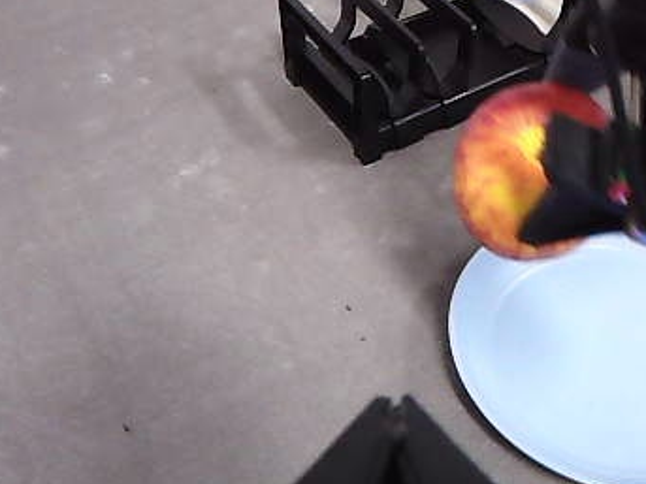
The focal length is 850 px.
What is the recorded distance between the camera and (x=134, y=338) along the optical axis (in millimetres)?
523

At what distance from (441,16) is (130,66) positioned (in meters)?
0.254

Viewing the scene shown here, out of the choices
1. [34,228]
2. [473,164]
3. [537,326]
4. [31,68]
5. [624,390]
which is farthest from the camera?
[31,68]

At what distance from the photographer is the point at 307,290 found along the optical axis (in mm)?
538

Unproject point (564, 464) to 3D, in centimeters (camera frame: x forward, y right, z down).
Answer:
(43.8, 12.6, 11.6)

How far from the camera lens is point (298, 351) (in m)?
0.509

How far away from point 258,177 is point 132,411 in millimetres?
194

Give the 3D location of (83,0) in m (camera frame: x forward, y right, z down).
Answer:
(0.765, -0.205, -0.209)

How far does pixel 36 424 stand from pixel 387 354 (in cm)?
19.9

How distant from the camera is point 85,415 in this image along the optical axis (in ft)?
1.607

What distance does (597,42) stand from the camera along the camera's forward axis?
13.27 inches

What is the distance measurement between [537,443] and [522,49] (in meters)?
0.334

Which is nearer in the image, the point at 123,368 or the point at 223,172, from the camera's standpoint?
the point at 123,368

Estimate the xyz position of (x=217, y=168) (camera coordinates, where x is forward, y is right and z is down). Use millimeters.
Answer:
(616, -74, -52)

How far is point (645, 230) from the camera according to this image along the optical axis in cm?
32.4

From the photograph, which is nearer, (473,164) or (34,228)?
(473,164)

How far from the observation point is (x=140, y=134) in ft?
2.118

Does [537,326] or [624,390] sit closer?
[624,390]

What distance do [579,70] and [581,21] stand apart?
2.5 centimetres

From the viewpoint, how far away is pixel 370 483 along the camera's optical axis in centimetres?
9.9

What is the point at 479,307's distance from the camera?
1.651 ft

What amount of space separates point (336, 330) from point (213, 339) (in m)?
0.073

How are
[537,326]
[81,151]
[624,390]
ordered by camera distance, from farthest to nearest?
[81,151] → [537,326] → [624,390]
